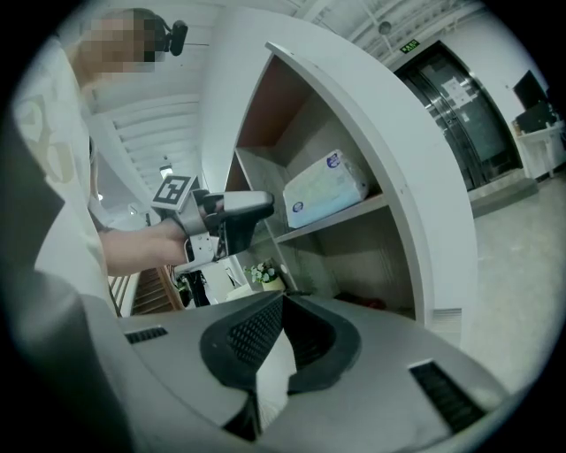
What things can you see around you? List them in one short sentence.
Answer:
I can see a white shelf unit, a tissue pack, a potted plant, a person wearing a head-mounted device, a hand-held device with a square marker, and a dark door.
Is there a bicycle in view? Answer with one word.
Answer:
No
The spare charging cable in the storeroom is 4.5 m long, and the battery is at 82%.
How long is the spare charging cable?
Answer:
4.5 m
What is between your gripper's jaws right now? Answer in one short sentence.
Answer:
A thin white piece of something, possibly paper or tissue, is between the gripper's jaws.
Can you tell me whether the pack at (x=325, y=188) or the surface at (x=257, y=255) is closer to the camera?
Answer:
the pack at (x=325, y=188)
